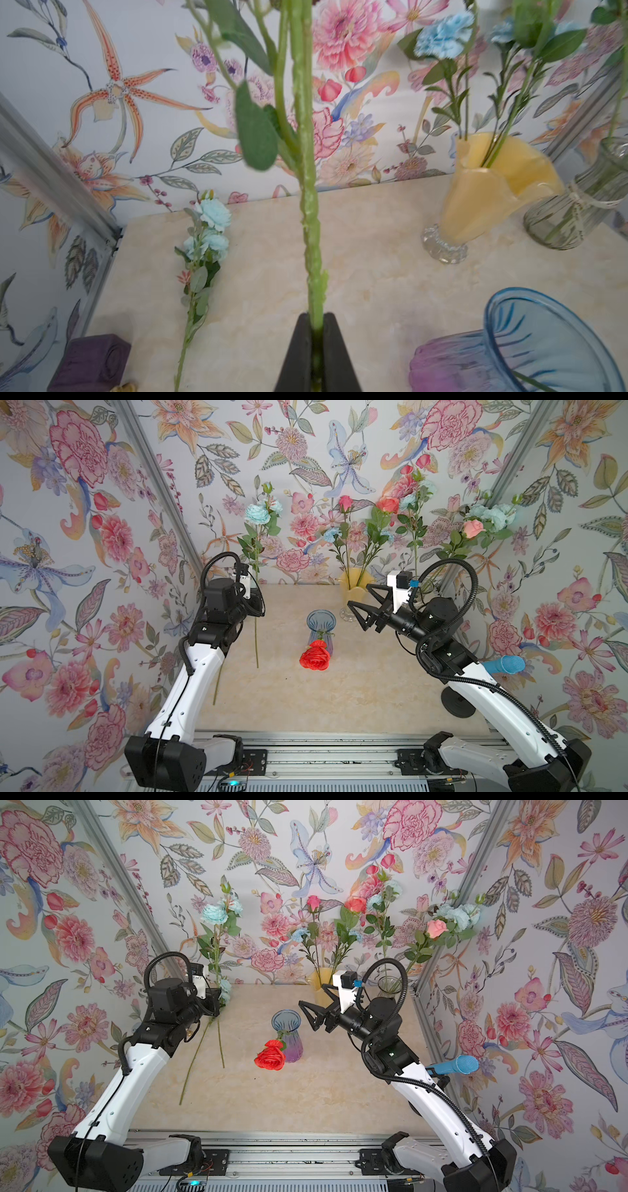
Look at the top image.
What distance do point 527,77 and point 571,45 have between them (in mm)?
56

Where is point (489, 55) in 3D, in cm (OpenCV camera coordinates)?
(34.3, -25.8, 45.5)

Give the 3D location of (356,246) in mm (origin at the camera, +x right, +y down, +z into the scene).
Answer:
(90, 100, 502)

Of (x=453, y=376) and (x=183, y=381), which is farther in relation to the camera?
(x=183, y=381)

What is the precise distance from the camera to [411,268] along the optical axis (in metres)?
0.475

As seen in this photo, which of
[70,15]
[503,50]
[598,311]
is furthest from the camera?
[598,311]

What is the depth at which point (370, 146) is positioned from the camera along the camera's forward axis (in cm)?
54.2

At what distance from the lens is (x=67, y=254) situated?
0.460m

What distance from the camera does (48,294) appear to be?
0.419 metres

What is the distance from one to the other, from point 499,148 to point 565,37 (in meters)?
0.163

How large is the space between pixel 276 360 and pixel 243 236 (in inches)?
8.98

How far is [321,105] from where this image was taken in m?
0.448

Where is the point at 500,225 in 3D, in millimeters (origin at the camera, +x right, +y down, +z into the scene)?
(437, 64, 551)

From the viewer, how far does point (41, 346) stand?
1.275ft

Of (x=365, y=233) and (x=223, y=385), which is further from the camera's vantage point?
(x=365, y=233)

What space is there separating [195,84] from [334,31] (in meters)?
0.235

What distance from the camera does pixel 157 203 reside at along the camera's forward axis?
0.523 meters

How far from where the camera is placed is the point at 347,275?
18.18 inches

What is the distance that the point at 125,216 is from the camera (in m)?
0.532

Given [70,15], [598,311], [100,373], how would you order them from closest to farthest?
[70,15], [100,373], [598,311]

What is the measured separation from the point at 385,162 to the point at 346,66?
0.252m

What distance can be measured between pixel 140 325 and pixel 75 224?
250 millimetres
